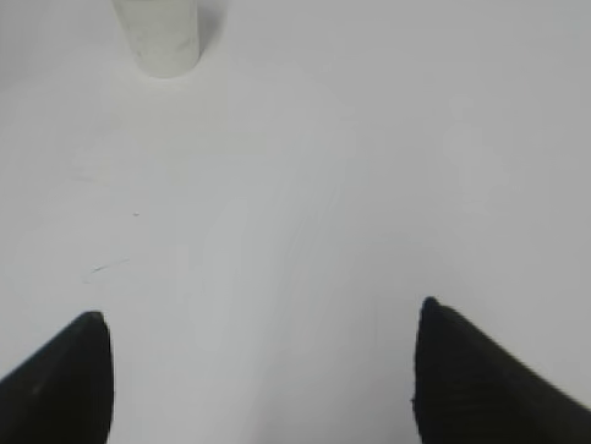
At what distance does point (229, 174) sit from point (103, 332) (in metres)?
0.320

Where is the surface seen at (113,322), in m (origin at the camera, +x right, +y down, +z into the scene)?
(-0.110, 0.061, 0.359)

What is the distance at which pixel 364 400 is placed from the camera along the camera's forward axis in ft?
1.103

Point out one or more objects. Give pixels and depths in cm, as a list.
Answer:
- cup (154,6): 41.6 cm

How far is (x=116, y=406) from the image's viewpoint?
0.330 meters

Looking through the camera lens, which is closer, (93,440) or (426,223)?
(93,440)

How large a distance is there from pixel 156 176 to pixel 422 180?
0.621ft

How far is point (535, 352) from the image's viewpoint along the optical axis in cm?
35.6

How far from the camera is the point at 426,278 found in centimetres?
38.2

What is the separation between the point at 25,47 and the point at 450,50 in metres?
0.357

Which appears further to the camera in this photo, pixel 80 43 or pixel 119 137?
pixel 80 43

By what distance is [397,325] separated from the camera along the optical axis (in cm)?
36.3

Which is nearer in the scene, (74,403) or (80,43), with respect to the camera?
(74,403)

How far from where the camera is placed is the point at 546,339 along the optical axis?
361 millimetres

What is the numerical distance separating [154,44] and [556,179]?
1.004ft

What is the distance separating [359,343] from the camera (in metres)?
0.356

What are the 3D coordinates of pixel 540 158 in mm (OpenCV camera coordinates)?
(175, -46, 442)

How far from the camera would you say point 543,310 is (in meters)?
0.372
